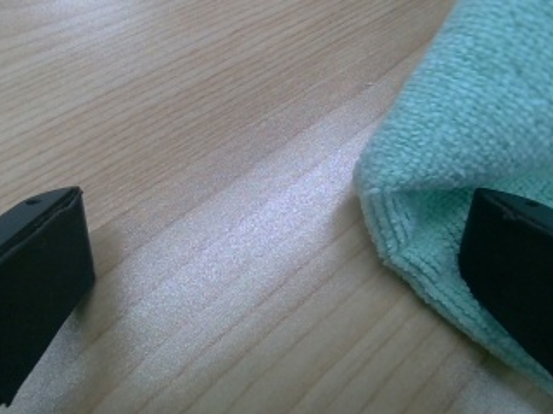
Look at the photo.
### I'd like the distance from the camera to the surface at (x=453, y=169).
8.0 cm

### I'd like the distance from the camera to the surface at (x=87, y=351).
8.5 cm

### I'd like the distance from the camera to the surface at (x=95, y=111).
11.1 cm

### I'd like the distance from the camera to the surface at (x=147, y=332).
8.8 cm

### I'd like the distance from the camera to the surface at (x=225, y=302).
9.3 cm

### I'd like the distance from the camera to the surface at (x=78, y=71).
11.7 cm

